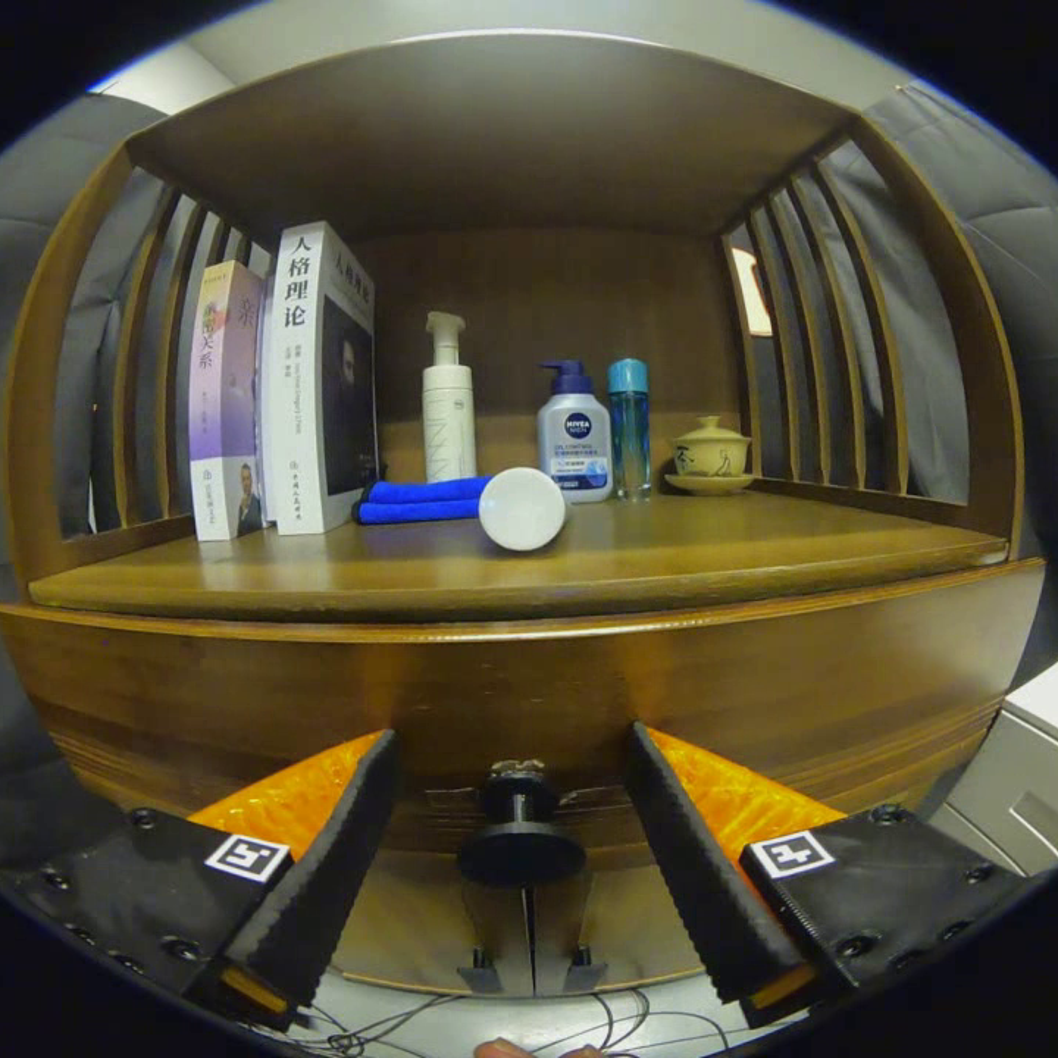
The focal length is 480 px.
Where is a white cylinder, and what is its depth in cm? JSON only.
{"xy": [522, 509], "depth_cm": 20.3}
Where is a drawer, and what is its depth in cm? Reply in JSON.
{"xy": [509, 706], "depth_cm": 13.9}
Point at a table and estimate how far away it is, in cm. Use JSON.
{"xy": [685, 566], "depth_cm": 16.7}
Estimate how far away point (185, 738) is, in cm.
14.2
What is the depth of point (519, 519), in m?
0.204
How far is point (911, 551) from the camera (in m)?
0.157
